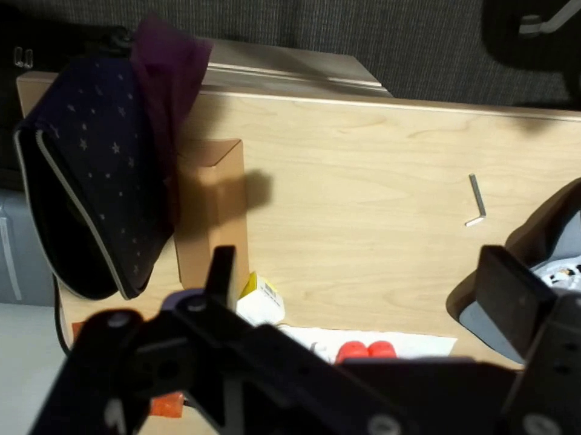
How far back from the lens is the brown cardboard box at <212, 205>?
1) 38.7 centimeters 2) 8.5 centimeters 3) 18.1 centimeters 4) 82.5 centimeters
1
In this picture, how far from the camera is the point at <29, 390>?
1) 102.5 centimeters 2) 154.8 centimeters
1
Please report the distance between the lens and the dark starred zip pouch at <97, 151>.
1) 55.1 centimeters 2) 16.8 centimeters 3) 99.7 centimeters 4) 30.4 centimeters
4
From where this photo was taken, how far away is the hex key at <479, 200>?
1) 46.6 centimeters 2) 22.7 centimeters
1
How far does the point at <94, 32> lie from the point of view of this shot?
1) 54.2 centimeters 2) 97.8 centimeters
2
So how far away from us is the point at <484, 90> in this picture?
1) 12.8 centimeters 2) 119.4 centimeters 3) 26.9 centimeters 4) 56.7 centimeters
2
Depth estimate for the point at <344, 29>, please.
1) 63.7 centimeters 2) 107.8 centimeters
2
